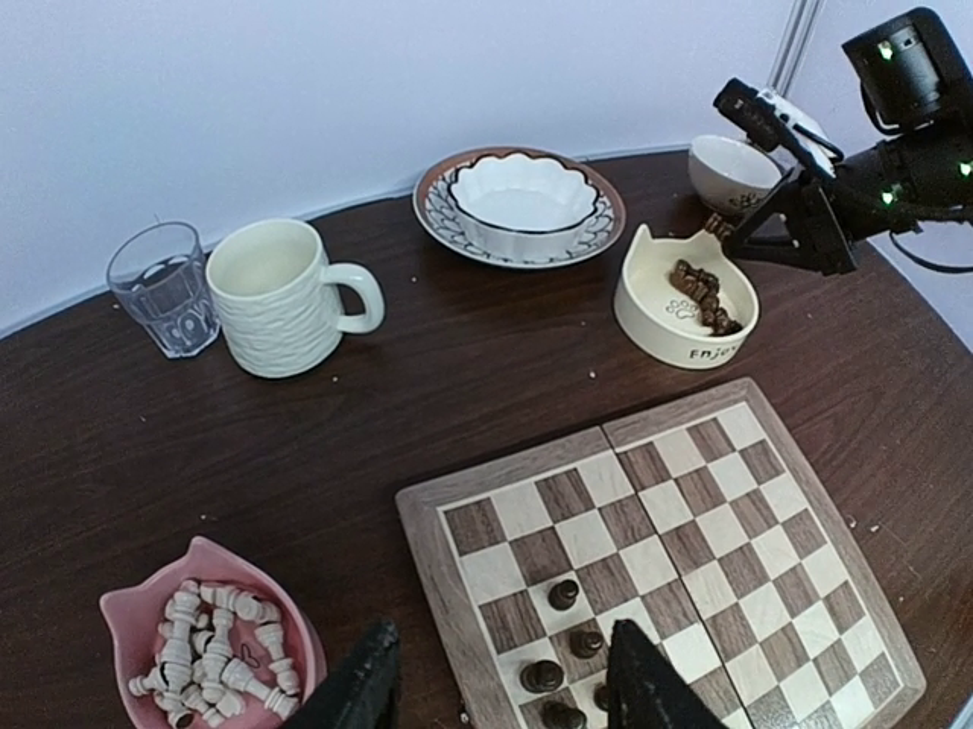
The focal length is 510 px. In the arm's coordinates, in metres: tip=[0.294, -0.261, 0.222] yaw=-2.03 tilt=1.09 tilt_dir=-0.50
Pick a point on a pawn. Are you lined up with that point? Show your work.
Pawn: pixel (268, 634)
Spot straight below the gripper: (479, 693)
Offset right in the image ≈ -0.120 m
Offset up in the image ≈ 0.021 m
Image right, in the arm's axes = (cos(yaw), sin(yaw)) = (cos(-2.03), sin(-2.03)) = (-0.443, -0.896)
Image up, in the arm's axes = (-sin(yaw), cos(yaw)) = (0.896, -0.443)
Move = offset right · image right + offset up · image up = -0.120 · (-0.443, -0.896) + 0.021 · (0.896, -0.443) = (0.072, 0.098) m
Goal = tip + move = (0.294, -0.261) + (0.072, 0.098) = (0.366, -0.163) m
Distance to move = √(0.072² + 0.098²) = 0.122 m
Lined up (within 0.02 m)? 0.122 ≥ 0.02, so no
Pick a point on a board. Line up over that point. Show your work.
Board: pixel (690, 520)
Spot straight below the gripper: (479, 693)
Offset right in the image ≈ 0.132 m
Offset up in the image ≈ 0.102 m
Image right, in the arm's axes = (cos(yaw), sin(yaw)) = (cos(-2.03), sin(-2.03)) = (-0.443, -0.896)
Image up, in the arm's axes = (-sin(yaw), cos(yaw)) = (0.896, -0.443)
Move = offset right · image right + offset up · image up = 0.132 · (-0.443, -0.896) + 0.102 · (0.896, -0.443) = (0.033, -0.163) m
Goal = tip + move = (0.294, -0.261) + (0.033, -0.163) = (0.327, -0.424) m
Distance to move = √(0.033² + (-0.163)²) = 0.166 m
Lined up before moving (within 0.02 m)? 0.166 ≥ 0.02, so no
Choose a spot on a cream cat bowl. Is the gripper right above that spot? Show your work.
Cream cat bowl: pixel (643, 315)
Spot straight below the gripper: (479, 693)
Offset right in the image ≈ 0.123 m
Offset up in the image ≈ 0.270 m
Image right, in the arm's axes = (cos(yaw), sin(yaw)) = (cos(-2.03), sin(-2.03)) = (-0.443, -0.896)
Image up, in the arm's axes = (-sin(yaw), cos(yaw)) = (0.896, -0.443)
Move = offset right · image right + offset up · image up = 0.123 · (-0.443, -0.896) + 0.270 · (0.896, -0.443) = (0.187, -0.230) m
Goal = tip + move = (0.294, -0.261) + (0.187, -0.230) = (0.481, -0.491) m
Distance to move = √(0.187² + (-0.230)²) = 0.296 m
Lined up (within 0.02 m)? 0.296 ≥ 0.02, so no
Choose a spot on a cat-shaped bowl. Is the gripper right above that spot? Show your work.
Cat-shaped bowl: pixel (133, 611)
Spot straight below the gripper: (479, 693)
Offset right in the image ≈ -0.204 m
Offset up in the image ≈ 0.015 m
Image right, in the arm's axes = (cos(yaw), sin(yaw)) = (cos(-2.03), sin(-2.03)) = (-0.443, -0.896)
Image up, in the arm's axes = (-sin(yaw), cos(yaw)) = (0.896, -0.443)
Move = offset right · image right + offset up · image up = -0.204 · (-0.443, -0.896) + 0.015 · (0.896, -0.443) = (0.104, 0.176) m
Goal = tip + move = (0.294, -0.261) + (0.104, 0.176) = (0.398, -0.085) m
Distance to move = √(0.104² + 0.176²) = 0.204 m
Lined up (within 0.02 m)? 0.204 ≥ 0.02, so no
